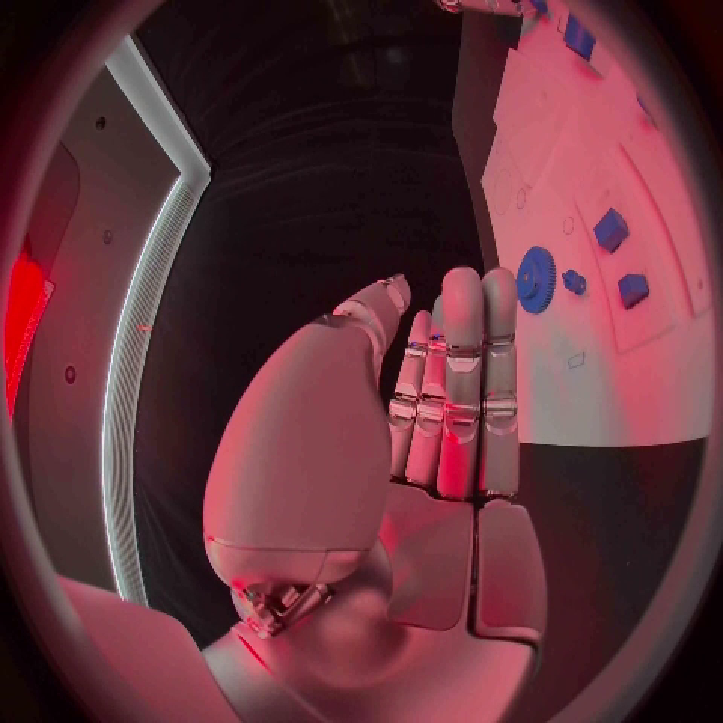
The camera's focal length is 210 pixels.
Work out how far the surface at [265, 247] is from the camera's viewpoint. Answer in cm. Close to 83.4 cm.
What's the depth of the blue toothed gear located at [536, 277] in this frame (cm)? That's 16.6 cm.
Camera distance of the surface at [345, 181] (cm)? Around 84.5 cm.
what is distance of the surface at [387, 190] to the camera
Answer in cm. Approximately 79.3 cm.
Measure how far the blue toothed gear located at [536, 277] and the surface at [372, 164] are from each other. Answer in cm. Around 100.3 cm.
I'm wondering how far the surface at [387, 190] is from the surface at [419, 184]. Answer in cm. About 15.0 cm.
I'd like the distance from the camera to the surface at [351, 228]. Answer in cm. Depth: 77.4 cm.
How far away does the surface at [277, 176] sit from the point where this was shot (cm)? The camera is 95.6 cm from the surface at [277, 176].
